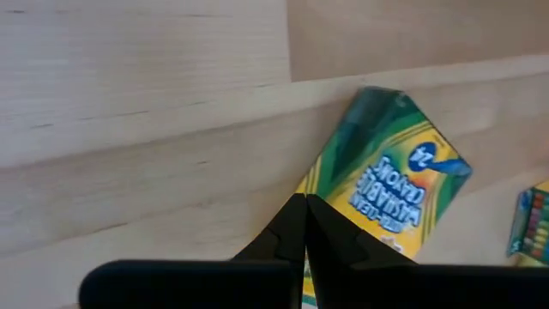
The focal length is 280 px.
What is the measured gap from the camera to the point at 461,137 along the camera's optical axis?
0.188m

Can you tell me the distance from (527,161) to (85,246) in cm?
31.8

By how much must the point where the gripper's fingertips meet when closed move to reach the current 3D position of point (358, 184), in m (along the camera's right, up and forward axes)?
(0.027, 0.007, 0.017)

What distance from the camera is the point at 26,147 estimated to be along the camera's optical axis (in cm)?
9.0

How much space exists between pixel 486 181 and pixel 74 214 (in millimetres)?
266

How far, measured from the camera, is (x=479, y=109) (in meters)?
0.187

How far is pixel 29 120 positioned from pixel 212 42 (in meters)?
0.066

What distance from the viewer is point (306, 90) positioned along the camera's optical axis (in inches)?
5.03

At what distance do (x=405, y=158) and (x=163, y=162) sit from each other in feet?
0.358

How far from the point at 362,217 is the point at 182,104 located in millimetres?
95

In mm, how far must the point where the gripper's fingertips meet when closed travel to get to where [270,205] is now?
31

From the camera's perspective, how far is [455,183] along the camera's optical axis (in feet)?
0.491

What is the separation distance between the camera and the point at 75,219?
0.336 feet

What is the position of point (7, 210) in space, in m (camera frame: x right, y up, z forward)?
(-0.091, -0.018, 0.093)

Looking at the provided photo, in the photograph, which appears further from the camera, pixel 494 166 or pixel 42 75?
pixel 494 166

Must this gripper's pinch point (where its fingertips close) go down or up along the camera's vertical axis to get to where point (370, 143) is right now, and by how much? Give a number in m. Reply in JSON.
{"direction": "up", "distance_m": 0.025}

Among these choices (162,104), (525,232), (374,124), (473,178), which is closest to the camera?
(162,104)

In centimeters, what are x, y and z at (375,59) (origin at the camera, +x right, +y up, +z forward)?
(5.0, 4.9, 13.9)

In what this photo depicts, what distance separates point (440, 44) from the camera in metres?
0.155

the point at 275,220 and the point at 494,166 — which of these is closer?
the point at 275,220

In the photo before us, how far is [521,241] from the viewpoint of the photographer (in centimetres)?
26.1

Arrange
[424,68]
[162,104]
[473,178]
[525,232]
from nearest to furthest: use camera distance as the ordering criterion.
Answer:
[162,104] → [424,68] → [473,178] → [525,232]

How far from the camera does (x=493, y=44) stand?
0.174m

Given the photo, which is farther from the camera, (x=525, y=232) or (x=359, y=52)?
(x=525, y=232)

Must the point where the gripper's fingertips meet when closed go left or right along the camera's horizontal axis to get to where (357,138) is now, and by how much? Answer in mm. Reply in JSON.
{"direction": "right", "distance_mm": 27}

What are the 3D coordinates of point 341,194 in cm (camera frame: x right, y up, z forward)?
(2.9, -1.7, 12.6)

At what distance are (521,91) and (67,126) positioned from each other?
276 mm
